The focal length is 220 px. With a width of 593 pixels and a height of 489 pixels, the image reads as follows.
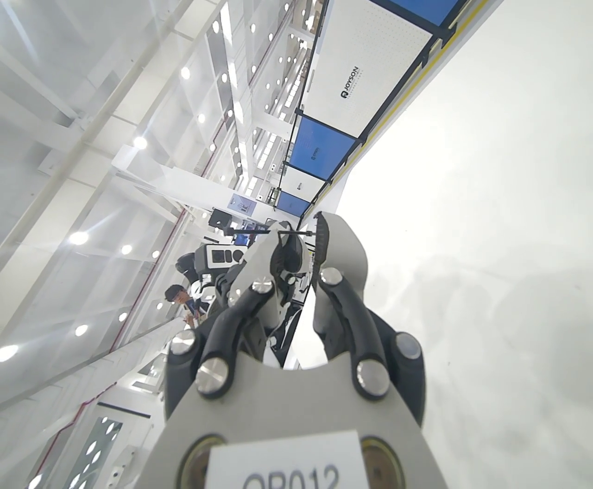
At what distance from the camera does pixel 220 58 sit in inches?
236.45

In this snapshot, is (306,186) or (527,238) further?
(306,186)

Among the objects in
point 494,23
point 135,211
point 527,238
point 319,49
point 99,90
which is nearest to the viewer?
point 527,238

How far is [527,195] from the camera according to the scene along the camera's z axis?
0.157 meters

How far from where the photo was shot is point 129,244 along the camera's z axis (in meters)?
5.880

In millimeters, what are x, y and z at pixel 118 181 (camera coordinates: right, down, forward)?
(-4408, -1275, 4979)

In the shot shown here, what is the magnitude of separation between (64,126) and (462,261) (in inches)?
244.96

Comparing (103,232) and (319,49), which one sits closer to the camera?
(319,49)

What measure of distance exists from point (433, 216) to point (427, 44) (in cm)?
249.3

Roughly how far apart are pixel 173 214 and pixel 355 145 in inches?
248.05

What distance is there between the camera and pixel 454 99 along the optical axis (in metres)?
0.286

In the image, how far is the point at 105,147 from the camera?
4425 mm

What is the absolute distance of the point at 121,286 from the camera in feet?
19.799

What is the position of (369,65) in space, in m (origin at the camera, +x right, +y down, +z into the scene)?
(0.712, -1.707, 2.108)

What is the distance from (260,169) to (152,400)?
7649mm

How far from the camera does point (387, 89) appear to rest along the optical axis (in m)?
2.272

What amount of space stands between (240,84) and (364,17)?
5.860m

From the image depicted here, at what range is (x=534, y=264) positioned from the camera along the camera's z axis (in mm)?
138

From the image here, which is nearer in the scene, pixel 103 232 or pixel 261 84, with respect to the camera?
pixel 103 232

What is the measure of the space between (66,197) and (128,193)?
1.214 metres

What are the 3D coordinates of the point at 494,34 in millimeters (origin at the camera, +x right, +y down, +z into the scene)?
(238, -246, 254)

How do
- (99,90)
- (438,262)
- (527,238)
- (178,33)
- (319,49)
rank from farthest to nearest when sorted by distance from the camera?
(178,33) → (99,90) → (319,49) → (438,262) → (527,238)

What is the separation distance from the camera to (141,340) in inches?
265.08
